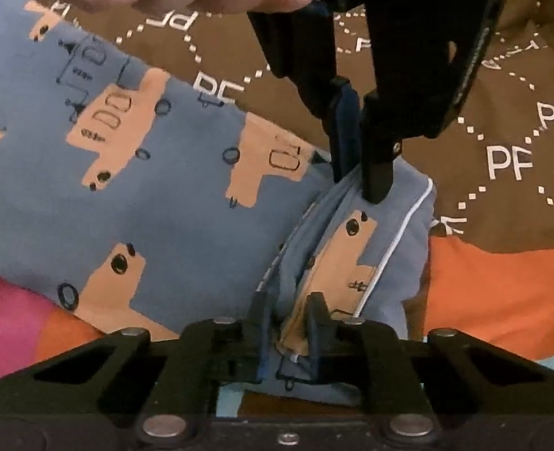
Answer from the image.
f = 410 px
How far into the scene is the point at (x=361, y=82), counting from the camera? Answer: 275 millimetres
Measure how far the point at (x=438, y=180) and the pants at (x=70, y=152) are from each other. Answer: 211 millimetres
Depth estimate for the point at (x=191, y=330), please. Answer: 93 millimetres
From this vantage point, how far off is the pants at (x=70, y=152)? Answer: 201 millimetres
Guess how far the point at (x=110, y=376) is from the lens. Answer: 71 millimetres
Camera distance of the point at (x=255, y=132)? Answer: 233 millimetres
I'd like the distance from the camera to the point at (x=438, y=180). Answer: 242 millimetres
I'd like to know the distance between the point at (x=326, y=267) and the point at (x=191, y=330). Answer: 91 millimetres
